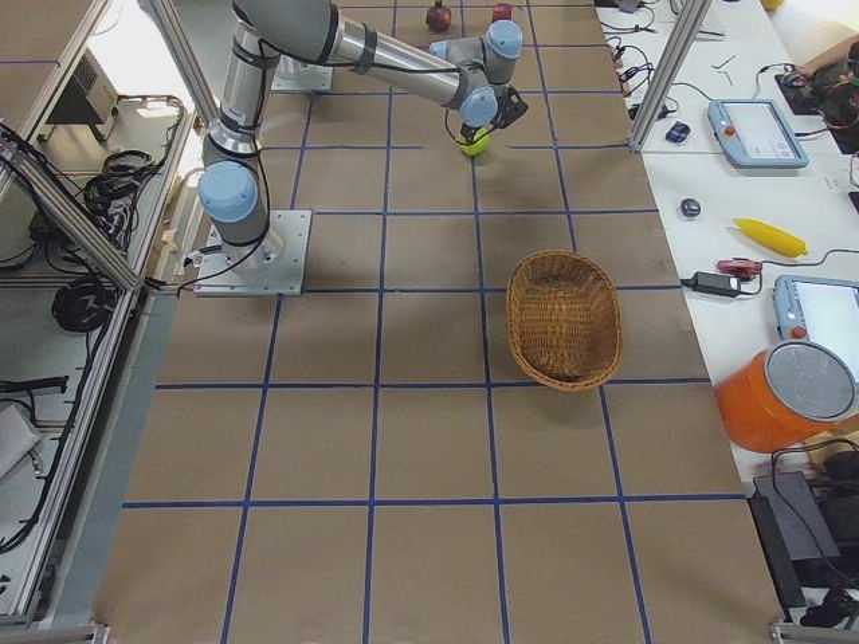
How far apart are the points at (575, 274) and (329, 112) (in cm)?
89.0
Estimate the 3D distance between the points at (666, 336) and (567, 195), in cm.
45.4
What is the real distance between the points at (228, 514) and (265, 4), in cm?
88.0
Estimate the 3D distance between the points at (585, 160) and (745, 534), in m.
0.976
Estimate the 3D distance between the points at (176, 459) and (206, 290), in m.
0.397
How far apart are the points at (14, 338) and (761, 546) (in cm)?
239.3
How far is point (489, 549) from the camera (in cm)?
90.4
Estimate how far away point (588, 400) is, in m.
1.039
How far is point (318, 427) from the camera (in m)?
1.021
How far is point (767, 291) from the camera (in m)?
1.250
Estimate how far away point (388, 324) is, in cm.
113.7
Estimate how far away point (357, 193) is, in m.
1.338
